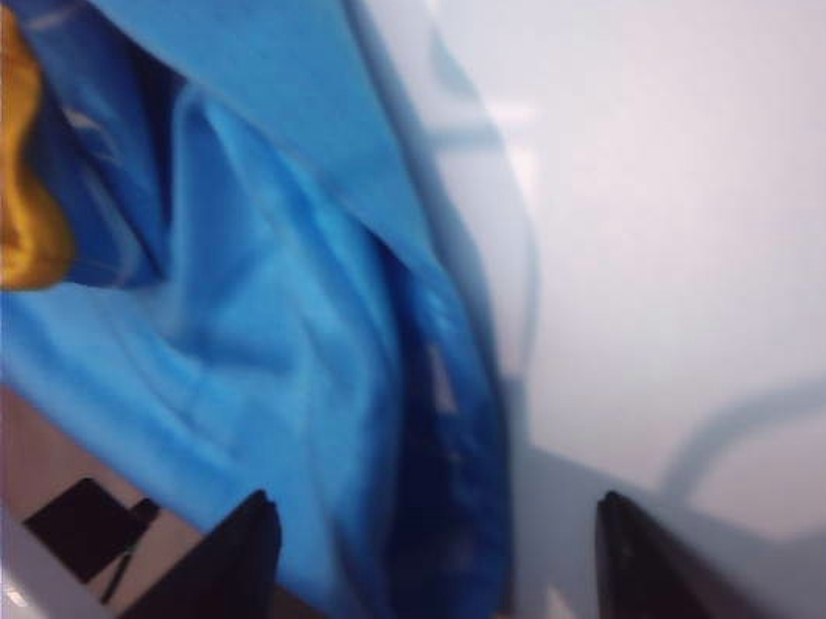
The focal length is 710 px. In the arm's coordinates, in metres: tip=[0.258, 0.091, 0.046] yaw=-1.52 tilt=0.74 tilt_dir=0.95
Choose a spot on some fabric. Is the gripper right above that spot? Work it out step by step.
Fabric: pixel (277, 346)
Going straight down, the gripper lands at: (554, 450)
Error right in the image ≈ -0.068 m
Error up in the image ≈ 0.007 m
Image right, in the arm's axes = (cos(yaw), sin(yaw)) = (cos(-1.52), sin(-1.52)) = (0.051, -0.999)
Image up, in the arm's axes = (-sin(yaw), cos(yaw)) = (0.999, 0.051)
Move = error right * image right + error up * image up = -0.068 * (0.051, -0.999) + 0.007 * (0.999, 0.051) = (0.004, 0.068) m
New position = tip + move = (0.258, 0.091) + (0.004, 0.068) = (0.262, 0.159) m
Distance to move = sqrt(0.004^2 + 0.068^2) = 0.068 m
Lined up (within 0.02 m)? 0.068 >= 0.02, so no
